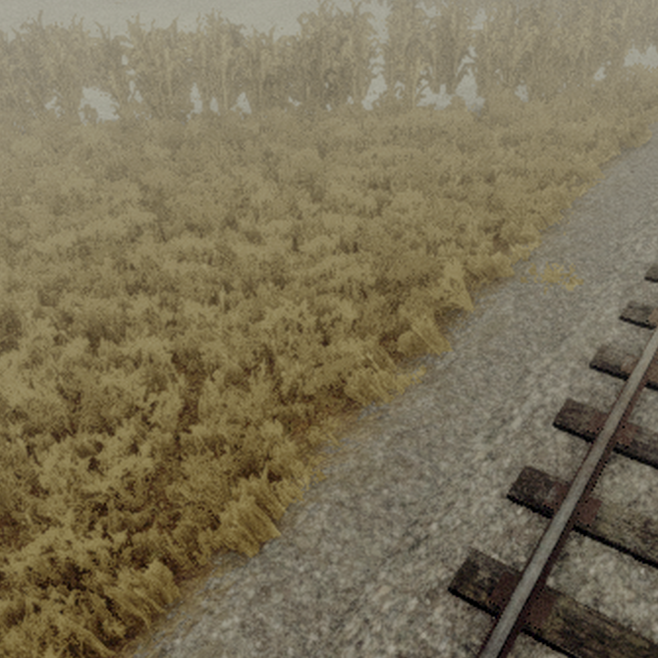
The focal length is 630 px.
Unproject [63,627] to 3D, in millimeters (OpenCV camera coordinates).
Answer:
(-1995, 2259, 4605)

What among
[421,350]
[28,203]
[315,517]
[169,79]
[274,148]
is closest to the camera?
[315,517]

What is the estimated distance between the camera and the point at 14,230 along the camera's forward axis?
34.0 feet

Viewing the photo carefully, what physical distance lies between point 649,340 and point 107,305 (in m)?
6.52

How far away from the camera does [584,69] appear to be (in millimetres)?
15787

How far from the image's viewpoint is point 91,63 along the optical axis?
17935 mm

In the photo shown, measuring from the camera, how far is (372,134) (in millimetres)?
13106

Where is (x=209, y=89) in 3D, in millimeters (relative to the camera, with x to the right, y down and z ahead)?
(-2894, -5749, 15788)

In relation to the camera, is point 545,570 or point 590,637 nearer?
point 590,637

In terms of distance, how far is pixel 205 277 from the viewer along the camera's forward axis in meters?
9.03

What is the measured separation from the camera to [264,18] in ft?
84.8

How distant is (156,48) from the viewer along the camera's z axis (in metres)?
14.3

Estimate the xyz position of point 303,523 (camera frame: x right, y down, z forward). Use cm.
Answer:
(-21, 166, 523)

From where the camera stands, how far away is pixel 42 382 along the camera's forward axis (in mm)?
7331

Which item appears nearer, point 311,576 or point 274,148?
point 311,576

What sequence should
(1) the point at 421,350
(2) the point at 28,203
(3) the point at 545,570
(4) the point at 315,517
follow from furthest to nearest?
(2) the point at 28,203, (1) the point at 421,350, (4) the point at 315,517, (3) the point at 545,570

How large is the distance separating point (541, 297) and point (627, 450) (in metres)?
2.82

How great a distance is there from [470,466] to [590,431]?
116 cm

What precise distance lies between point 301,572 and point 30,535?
7.78 ft

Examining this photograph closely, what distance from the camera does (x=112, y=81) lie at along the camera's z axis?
47.6 feet

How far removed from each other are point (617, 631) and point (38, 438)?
563 centimetres

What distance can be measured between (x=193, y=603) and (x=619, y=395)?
4.33m

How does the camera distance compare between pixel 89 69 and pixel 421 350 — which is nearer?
pixel 421 350
